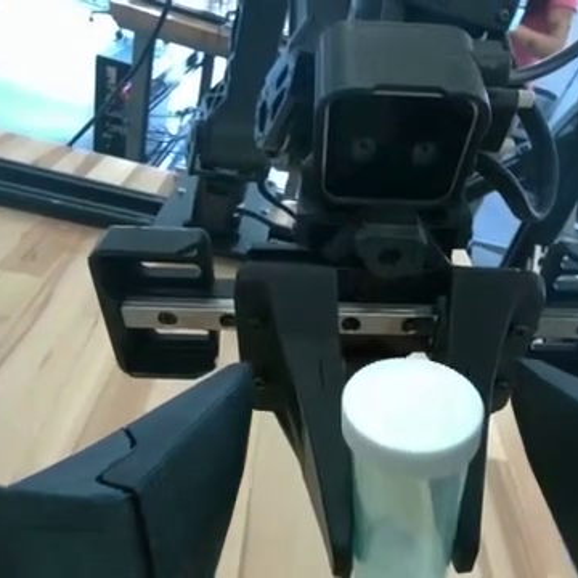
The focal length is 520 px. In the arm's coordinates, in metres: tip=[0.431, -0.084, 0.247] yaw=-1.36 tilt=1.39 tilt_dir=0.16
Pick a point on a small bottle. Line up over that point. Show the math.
Small bottle: at (413, 402)
Going straight down, the gripper lands at: (382, 384)
Offset right in the image: about 0.003 m
Offset up in the image: about -0.010 m
Image right, in the arm's axes = (cos(yaw), sin(yaw)) = (cos(-1.36), sin(-1.36)) = (0.209, -0.978)
Image up, in the arm's axes = (-sin(yaw), cos(yaw)) = (0.978, 0.209)
Move = offset right * image right + offset up * image up = 0.003 * (0.209, -0.978) + (-0.010) * (0.978, 0.209) = (-0.009, -0.005) m
New position = tip + move = (0.431, -0.084) + (-0.009, -0.005) = (0.422, -0.089) m
Length of the move = sqrt((-0.009)^2 + (-0.005)^2) = 0.010 m
Lined up before the move (within 0.02 m)? 0.010 < 0.02, so yes
